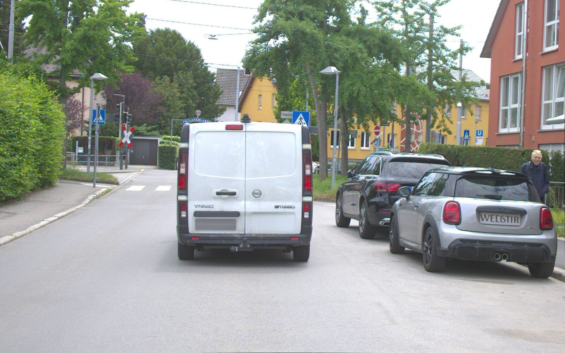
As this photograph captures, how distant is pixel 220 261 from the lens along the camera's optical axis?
13.9 m

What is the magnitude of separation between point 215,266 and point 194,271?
2.45ft

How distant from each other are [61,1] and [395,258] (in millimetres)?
31543

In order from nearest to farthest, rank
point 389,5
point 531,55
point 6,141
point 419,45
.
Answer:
point 6,141 < point 531,55 < point 419,45 < point 389,5

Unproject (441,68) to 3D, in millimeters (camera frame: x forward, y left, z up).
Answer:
(51928, -8307, 5338)

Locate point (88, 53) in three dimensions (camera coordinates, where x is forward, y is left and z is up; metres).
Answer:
(40.95, 7.80, 4.80)

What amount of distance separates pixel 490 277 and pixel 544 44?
24.2m

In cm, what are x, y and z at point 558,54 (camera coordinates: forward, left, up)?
(3469, -955, 406)

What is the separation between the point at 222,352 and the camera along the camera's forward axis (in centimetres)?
774

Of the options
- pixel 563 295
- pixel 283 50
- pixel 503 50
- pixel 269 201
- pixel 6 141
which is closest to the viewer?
pixel 563 295

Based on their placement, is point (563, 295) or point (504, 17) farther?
point (504, 17)

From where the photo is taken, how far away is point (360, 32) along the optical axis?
42.3m

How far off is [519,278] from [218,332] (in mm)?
6233

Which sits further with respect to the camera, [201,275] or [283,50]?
[283,50]

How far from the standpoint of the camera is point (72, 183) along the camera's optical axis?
116 feet

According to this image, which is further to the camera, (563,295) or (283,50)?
(283,50)

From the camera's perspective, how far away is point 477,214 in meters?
13.1

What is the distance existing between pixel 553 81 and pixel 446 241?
23.8 metres

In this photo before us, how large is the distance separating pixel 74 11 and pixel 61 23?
2.78 ft

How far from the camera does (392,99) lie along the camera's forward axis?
41300 mm

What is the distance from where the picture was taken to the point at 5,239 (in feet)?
55.2

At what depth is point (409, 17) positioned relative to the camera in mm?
51857

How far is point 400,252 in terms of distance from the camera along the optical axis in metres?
16.0
